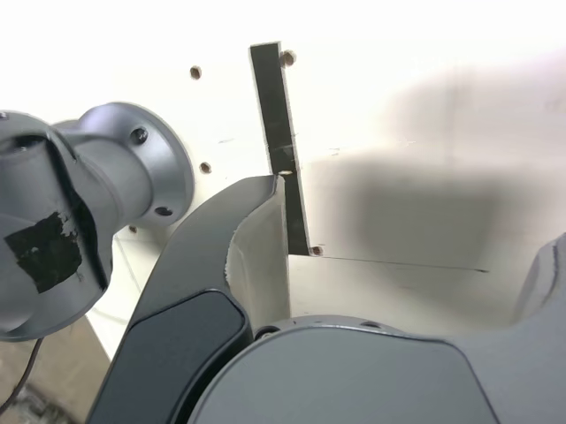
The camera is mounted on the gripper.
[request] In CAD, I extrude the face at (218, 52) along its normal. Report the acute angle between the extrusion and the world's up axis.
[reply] Roughly 0°
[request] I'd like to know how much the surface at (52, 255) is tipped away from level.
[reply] Roughly 88°
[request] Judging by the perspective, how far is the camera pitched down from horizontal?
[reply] Roughly 55°
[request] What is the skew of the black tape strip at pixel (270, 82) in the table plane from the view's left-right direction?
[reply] Roughly 79°
